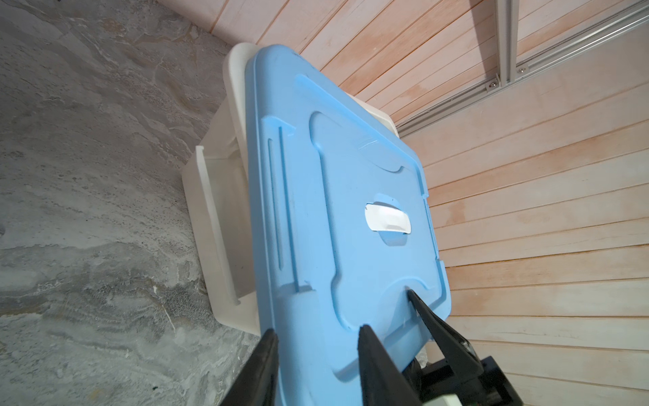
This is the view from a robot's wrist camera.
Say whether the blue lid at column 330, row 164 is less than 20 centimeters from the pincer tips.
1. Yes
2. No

1

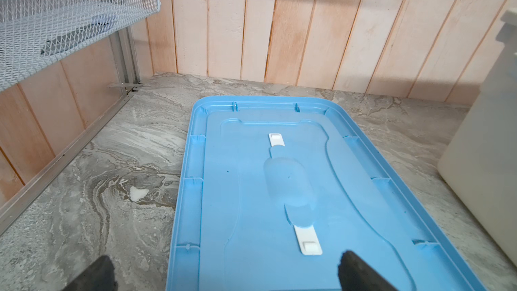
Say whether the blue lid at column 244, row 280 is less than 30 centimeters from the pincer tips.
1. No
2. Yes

2

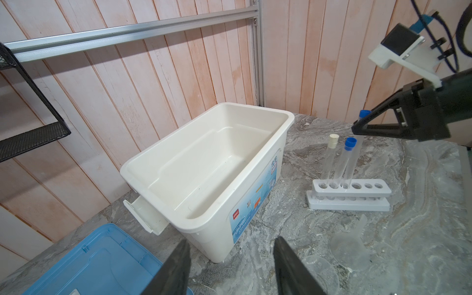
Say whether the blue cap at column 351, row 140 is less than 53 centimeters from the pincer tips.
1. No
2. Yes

2

